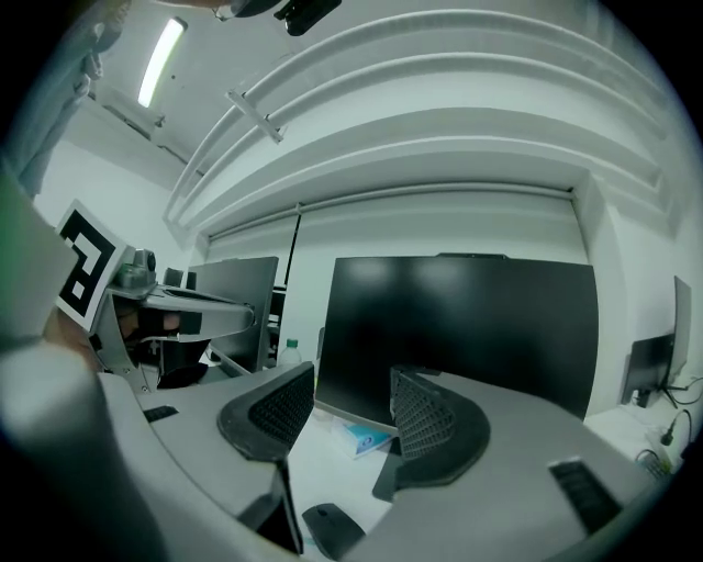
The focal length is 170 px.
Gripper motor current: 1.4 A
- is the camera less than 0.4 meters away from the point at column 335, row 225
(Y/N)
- N
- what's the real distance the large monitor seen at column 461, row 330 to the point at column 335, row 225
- ~0.899 meters
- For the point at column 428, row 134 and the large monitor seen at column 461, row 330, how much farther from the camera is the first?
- ~0.422 meters
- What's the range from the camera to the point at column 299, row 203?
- ~1.080 meters
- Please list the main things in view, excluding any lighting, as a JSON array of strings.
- ["monitors", "computer mouse", "bottle with a green cap", "blue and white packet", "black and white square marker", "gripper fingers", "pipes", "cables"]
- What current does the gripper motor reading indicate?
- 1.4 A
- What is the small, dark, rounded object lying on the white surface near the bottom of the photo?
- A computer mouse
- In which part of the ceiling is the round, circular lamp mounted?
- The lamp on the ceiling, at the upper left, is a long straight tube rather than a round one.
